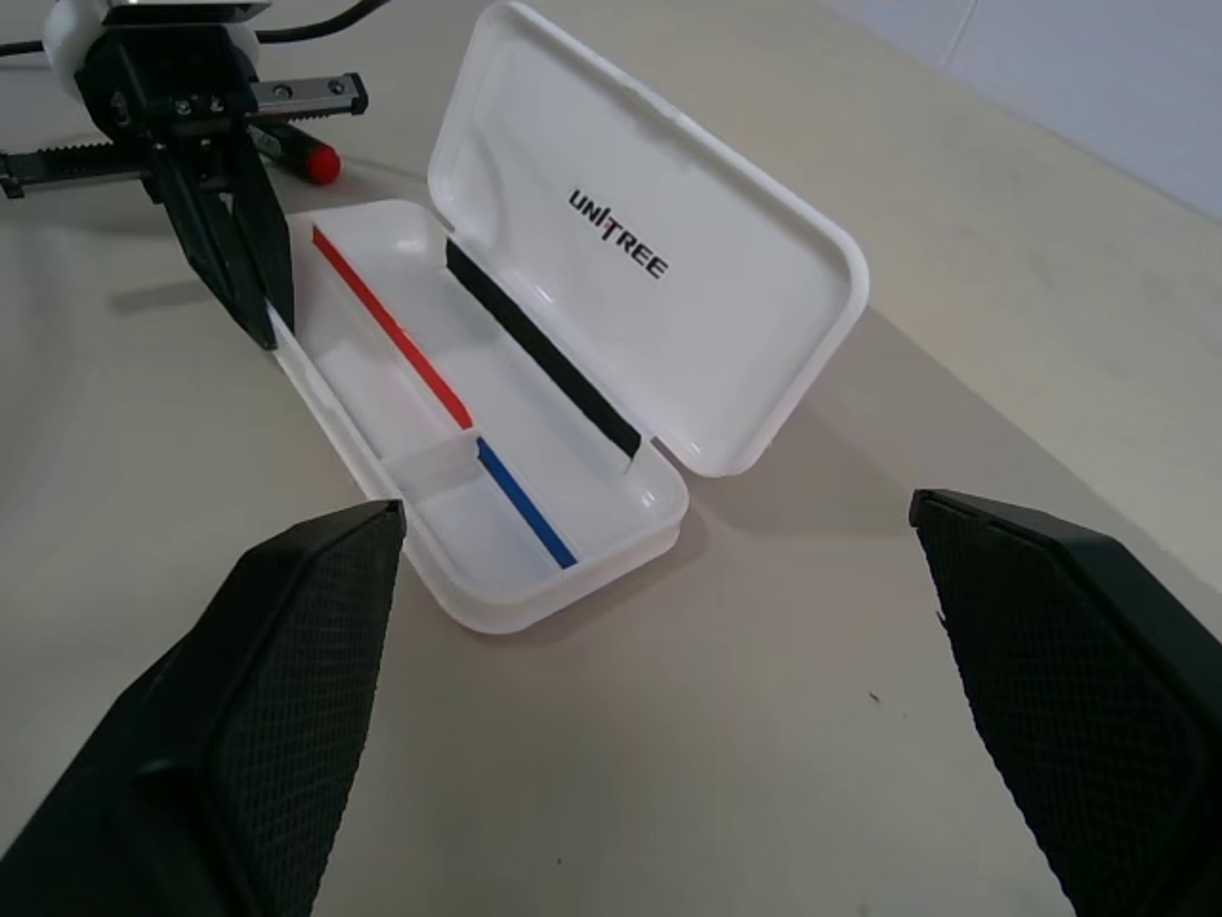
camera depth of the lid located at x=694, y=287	0.259 metres
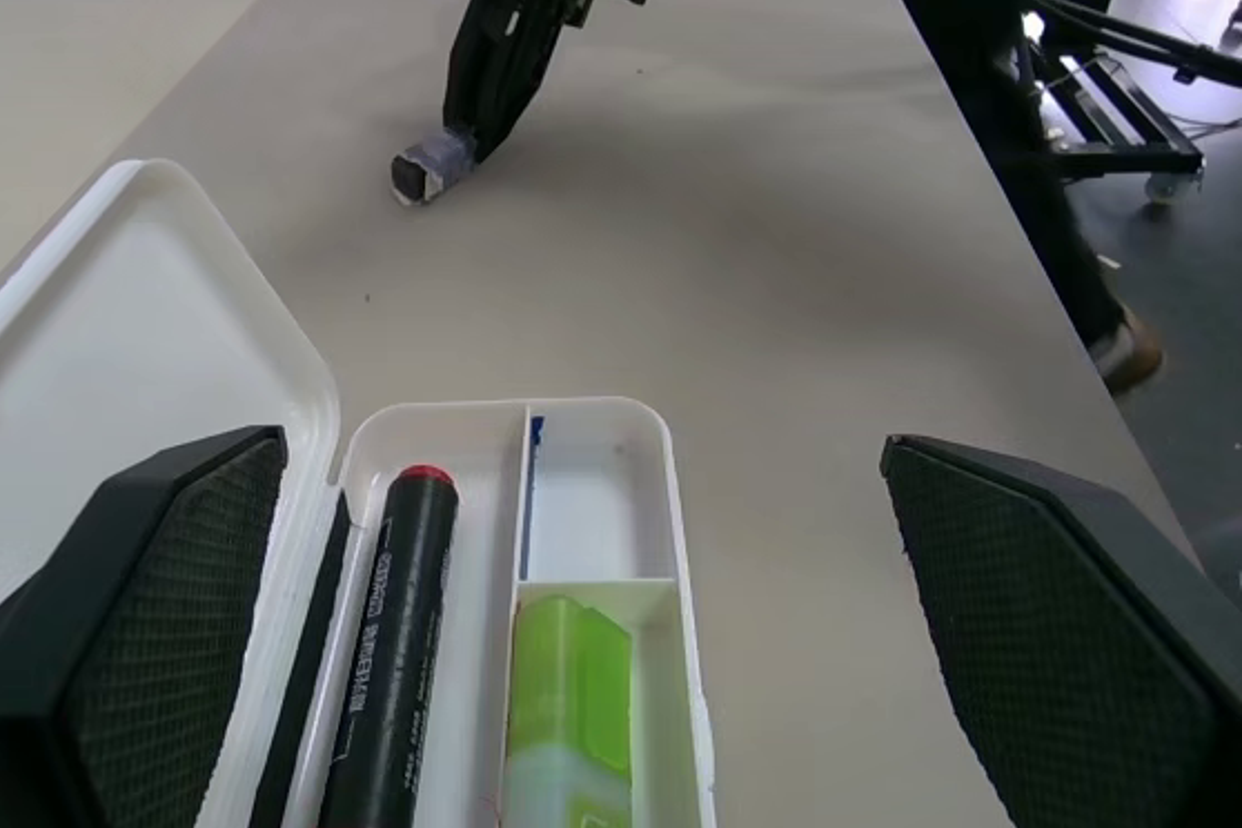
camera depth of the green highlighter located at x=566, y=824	0.161 metres
